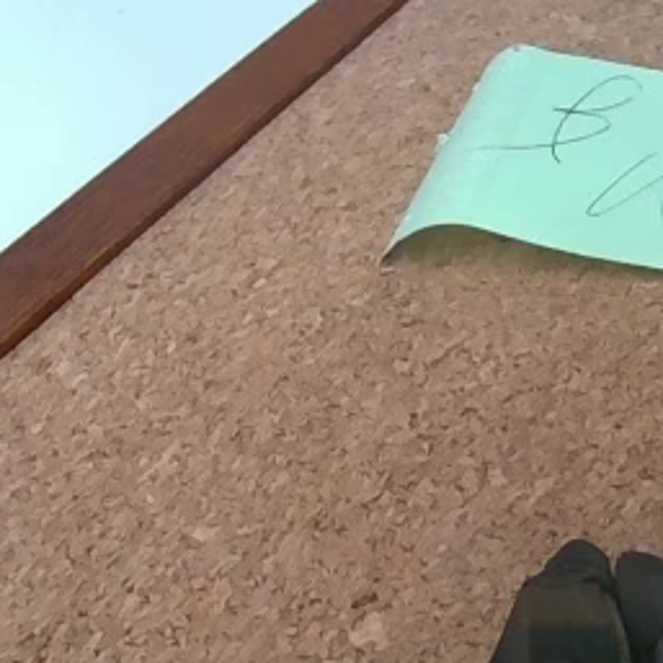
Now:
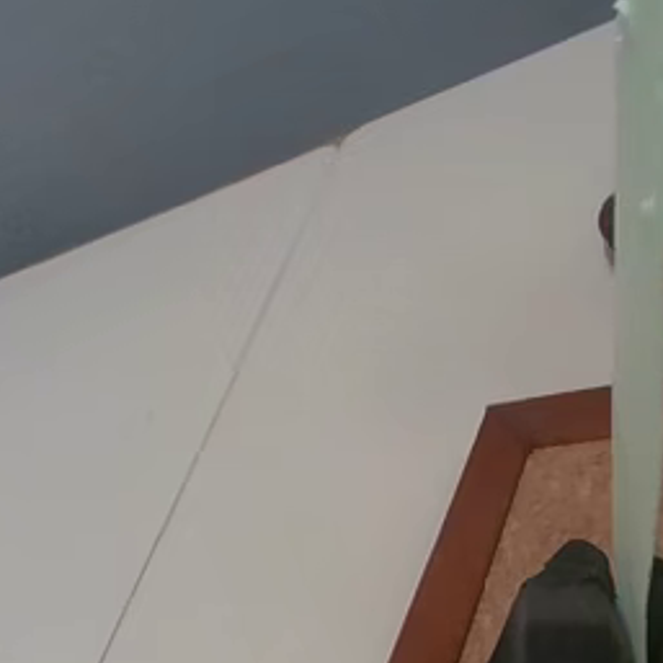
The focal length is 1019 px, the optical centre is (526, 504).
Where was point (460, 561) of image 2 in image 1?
[342, 17]
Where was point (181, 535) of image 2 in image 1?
out of view
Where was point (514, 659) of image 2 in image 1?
on the gripper
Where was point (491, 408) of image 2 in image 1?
out of view
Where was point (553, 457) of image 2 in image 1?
out of view
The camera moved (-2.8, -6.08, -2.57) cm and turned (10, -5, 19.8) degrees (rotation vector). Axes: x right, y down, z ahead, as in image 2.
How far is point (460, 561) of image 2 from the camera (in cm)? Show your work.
Same point in image 1: (342, 17)
Lens distortion: too large to triangulate
Depth by eye ≈ 24.6 cm
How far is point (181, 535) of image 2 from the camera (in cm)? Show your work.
Same point in image 1: out of view, so can't triangulate
Depth by eye ≈ 33.1 cm
